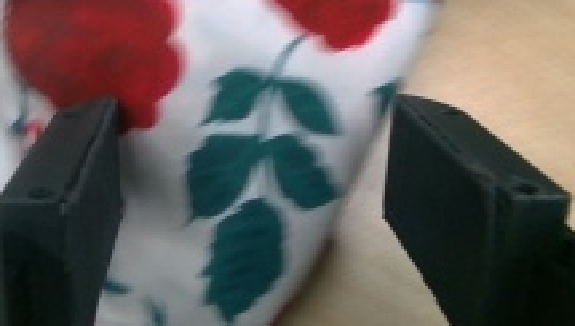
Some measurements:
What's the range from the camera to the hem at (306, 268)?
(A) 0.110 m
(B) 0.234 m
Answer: A
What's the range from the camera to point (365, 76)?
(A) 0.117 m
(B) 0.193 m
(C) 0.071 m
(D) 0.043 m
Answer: A
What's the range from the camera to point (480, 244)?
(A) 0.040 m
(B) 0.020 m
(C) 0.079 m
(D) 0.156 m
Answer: C
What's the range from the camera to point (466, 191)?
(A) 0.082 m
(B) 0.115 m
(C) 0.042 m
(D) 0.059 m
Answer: A
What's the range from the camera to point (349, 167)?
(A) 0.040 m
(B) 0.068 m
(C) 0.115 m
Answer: C
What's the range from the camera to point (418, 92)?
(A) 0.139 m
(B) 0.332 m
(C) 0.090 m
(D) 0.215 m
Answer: A
